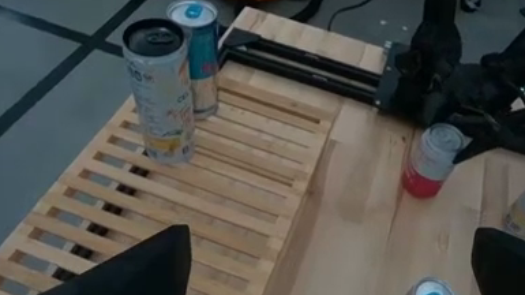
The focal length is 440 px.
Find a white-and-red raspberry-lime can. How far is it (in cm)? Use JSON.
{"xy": [439, 145], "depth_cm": 65.8}
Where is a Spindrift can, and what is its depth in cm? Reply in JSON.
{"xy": [191, 12], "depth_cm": 46.7}
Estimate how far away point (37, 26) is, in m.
2.071
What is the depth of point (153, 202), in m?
0.477
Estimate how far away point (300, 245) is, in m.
0.654
